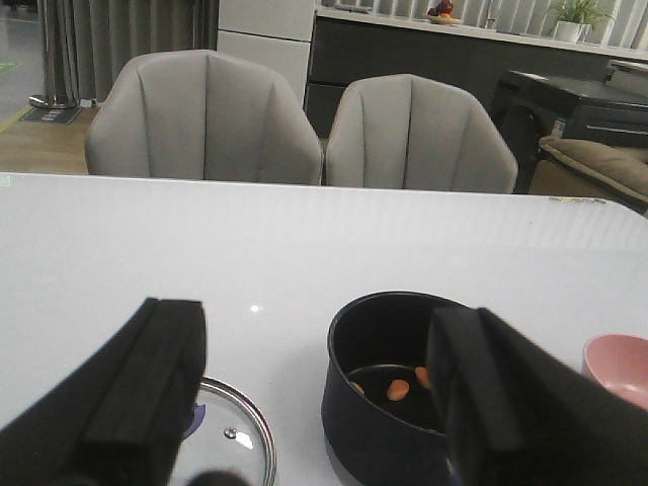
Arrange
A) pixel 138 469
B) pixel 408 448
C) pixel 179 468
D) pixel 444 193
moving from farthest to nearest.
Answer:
1. pixel 444 193
2. pixel 179 468
3. pixel 408 448
4. pixel 138 469

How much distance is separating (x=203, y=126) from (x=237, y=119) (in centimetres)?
8.0

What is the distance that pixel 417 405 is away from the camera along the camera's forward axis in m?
0.463

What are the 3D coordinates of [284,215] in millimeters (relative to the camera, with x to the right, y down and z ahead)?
(-66, -9, 801)

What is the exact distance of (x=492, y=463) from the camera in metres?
0.079

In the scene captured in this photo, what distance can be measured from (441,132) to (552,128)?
99.6 centimetres

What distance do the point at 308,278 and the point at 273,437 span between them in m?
0.249

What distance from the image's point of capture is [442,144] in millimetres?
1259

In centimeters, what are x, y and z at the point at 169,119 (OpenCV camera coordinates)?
(-33.9, -22.0, 109.0)

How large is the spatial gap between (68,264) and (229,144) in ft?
1.970

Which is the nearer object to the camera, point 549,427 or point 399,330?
point 549,427

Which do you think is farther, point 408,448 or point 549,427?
point 408,448

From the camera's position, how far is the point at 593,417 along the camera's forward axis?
0.071 metres

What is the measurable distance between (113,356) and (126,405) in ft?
0.040

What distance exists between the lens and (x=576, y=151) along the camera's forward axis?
5.996 ft

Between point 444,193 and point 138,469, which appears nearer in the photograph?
point 138,469

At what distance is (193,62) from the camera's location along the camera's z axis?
43.79 inches

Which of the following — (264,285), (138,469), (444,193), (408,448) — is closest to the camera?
(138,469)

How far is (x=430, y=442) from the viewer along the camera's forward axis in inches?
12.86

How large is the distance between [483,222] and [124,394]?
86.4 centimetres

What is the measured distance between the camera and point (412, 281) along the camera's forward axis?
669 millimetres

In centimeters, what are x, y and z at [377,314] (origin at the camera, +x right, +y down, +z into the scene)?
(5.0, 9.0, 47.5)

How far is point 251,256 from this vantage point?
672mm
